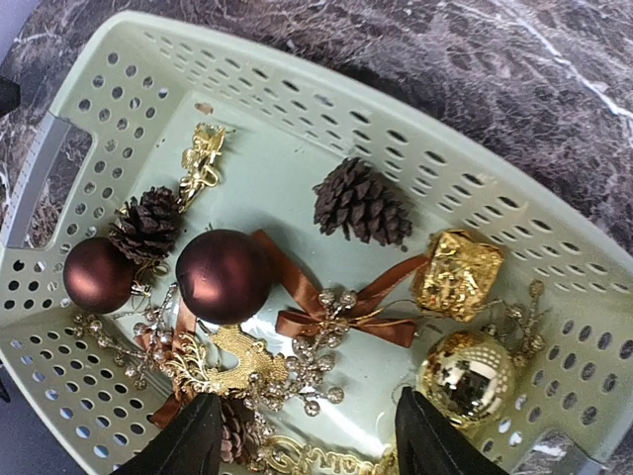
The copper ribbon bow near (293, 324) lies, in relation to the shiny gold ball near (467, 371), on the left side of it in the image.
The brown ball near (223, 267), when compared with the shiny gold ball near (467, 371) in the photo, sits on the left.
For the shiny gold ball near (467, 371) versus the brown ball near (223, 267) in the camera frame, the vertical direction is down.
